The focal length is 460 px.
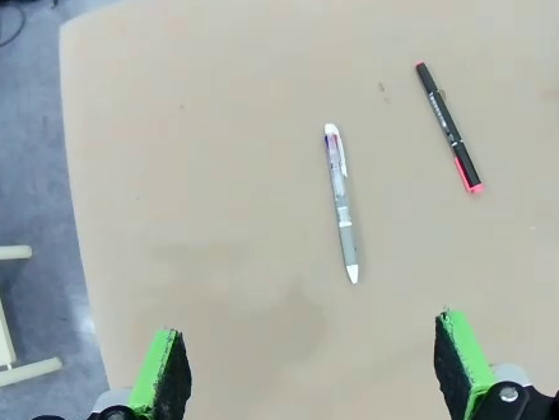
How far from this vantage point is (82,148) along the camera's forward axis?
17.06 inches

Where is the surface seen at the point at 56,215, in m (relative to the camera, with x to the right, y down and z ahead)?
(-0.724, 0.020, 1.382)

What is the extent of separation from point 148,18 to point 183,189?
0.188 m

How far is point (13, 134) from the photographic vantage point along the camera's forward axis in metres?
1.427

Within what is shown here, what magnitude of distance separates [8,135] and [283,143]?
4.643ft

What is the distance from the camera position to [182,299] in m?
0.410

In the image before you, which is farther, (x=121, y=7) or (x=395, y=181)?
(x=121, y=7)

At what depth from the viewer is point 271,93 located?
1.383 ft

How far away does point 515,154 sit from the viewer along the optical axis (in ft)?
1.302

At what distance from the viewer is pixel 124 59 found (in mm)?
438

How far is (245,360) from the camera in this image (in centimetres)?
40.0

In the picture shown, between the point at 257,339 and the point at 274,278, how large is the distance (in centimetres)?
5.7

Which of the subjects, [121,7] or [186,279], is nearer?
[186,279]

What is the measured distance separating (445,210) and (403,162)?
58 mm

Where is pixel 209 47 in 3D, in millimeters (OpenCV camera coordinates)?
(-69, -159, 431)

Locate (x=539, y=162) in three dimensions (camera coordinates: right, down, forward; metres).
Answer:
(0.250, -0.046, 0.394)

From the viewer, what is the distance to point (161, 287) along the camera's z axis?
413mm

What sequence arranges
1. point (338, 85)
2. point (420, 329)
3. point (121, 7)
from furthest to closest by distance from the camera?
point (121, 7) > point (338, 85) > point (420, 329)

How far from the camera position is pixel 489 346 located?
0.382 metres

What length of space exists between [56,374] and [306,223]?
131.8cm

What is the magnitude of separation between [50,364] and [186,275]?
1.167m

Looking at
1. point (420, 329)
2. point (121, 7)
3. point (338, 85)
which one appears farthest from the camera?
point (121, 7)

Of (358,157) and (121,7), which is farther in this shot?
(121,7)
